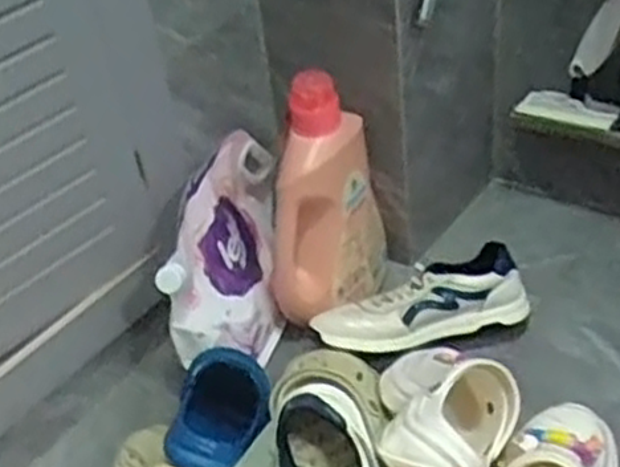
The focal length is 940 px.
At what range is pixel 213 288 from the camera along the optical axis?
1.144 m

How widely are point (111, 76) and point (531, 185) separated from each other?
677mm

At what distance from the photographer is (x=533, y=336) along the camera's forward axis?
3.846 feet

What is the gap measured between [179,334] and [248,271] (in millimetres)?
129

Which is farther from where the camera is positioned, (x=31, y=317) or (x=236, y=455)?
(x=31, y=317)

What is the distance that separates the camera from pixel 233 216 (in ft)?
3.914

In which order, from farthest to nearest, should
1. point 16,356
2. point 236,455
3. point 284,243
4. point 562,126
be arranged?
point 562,126 → point 284,243 → point 16,356 → point 236,455

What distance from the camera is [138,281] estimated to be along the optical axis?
1.189 metres

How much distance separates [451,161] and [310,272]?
0.359m

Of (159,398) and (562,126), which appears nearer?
(159,398)

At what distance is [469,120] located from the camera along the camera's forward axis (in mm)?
1389

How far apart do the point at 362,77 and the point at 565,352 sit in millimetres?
432

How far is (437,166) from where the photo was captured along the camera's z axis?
1434 mm

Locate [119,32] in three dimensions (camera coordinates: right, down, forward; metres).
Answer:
(-0.213, -0.223, 1.072)

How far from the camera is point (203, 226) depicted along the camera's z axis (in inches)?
44.13

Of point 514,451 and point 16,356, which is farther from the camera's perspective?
point 16,356

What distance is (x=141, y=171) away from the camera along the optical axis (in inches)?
44.75

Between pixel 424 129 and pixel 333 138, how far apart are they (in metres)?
0.248

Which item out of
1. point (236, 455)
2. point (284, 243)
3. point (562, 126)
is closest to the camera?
point (236, 455)

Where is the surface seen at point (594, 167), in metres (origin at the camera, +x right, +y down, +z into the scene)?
(0.405, -0.092, 1.353)

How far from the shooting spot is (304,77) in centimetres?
116.9

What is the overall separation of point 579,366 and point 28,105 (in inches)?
27.77

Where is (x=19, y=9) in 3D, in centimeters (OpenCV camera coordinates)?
(-29.2, -22.3, 96.5)
